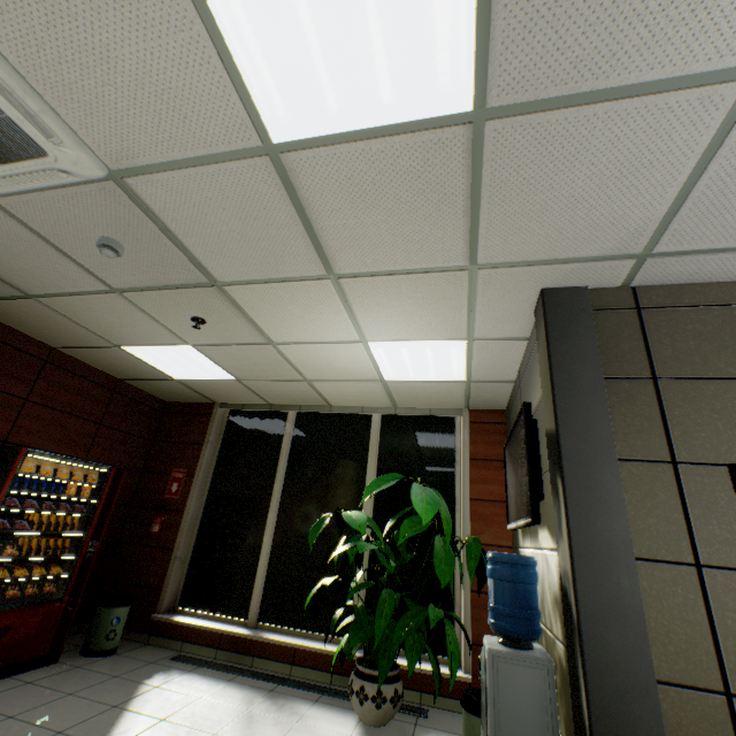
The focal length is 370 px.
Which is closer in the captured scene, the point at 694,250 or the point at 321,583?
the point at 694,250

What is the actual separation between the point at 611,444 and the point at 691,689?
110 centimetres

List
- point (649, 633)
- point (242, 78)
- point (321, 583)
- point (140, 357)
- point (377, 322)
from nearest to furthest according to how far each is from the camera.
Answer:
point (242, 78) < point (649, 633) < point (377, 322) < point (321, 583) < point (140, 357)

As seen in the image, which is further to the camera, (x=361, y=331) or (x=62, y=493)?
(x=62, y=493)

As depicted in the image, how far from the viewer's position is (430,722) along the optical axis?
3525 millimetres

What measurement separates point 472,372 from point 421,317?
1201 millimetres

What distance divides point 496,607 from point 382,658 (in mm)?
1767

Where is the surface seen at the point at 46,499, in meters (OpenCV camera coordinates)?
(-3.82, 1.57, 4.38)

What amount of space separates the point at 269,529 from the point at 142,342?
2986mm

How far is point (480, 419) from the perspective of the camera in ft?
16.5

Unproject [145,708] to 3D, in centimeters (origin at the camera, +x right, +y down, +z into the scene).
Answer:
(-194, 298, 321)

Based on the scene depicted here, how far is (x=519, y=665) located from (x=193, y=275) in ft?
11.1

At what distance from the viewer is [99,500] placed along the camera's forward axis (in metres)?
4.32

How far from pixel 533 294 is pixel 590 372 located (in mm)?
710

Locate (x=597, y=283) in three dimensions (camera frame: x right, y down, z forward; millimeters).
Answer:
(1562, -576, 2506)

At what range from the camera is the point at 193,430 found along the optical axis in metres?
5.98

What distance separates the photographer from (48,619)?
12.4 feet

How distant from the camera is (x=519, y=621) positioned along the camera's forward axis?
85.6 inches

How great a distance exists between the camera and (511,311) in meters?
2.90

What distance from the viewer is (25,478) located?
368 centimetres

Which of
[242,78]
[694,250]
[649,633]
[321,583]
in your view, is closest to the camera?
[242,78]

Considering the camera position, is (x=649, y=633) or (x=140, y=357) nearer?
(x=649, y=633)

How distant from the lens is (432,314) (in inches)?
120
